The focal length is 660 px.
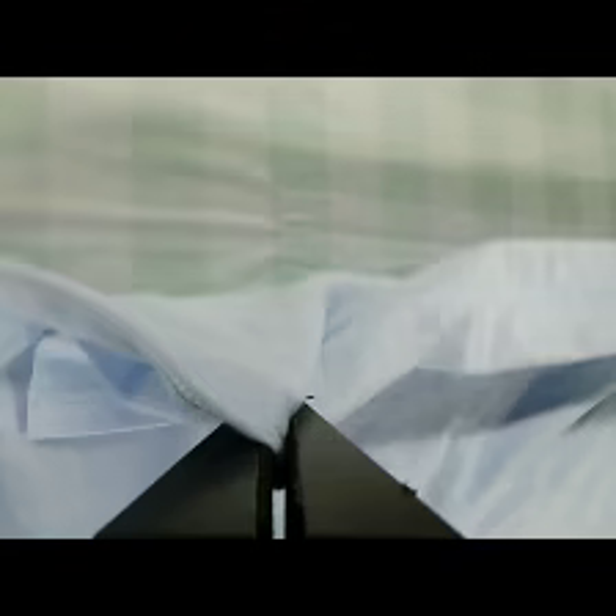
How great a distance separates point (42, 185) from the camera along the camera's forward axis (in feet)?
0.937

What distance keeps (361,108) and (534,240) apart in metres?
0.161

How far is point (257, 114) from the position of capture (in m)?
0.347

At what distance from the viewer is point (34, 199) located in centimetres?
28.3

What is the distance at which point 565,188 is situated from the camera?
0.480 meters

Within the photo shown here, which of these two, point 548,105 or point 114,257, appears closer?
point 114,257

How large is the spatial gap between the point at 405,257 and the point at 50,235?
203mm

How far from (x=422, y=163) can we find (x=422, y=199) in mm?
23

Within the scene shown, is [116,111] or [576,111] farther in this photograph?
[576,111]

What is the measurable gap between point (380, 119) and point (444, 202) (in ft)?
0.216

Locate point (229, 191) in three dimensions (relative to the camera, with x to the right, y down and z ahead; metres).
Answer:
(-0.029, -0.065, 0.334)

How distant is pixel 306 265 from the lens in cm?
35.5

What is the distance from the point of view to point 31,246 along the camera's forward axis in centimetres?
28.1

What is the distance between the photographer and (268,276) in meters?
0.342

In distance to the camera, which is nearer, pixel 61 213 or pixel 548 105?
pixel 61 213

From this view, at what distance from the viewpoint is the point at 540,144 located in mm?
471

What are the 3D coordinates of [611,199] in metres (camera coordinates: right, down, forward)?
(0.251, -0.092, 0.510)

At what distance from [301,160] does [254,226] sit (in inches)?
1.96

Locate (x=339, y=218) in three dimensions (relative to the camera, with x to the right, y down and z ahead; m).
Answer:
(0.029, -0.056, 0.369)

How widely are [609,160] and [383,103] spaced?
0.226 m

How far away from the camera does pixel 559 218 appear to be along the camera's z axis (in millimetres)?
473
